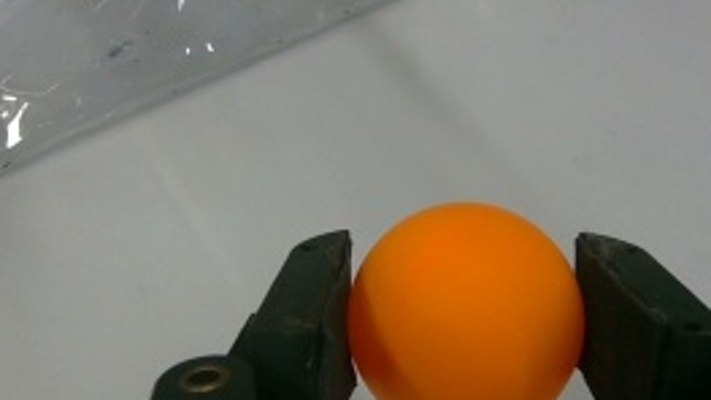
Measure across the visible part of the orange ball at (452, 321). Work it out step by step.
Real size ≈ 3.4 cm
Edges: (350, 321), (582, 321)
Size in pixels = 582 − 350 = 232 px
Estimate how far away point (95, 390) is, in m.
0.172
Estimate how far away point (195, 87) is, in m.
0.229
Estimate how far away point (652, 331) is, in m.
0.072
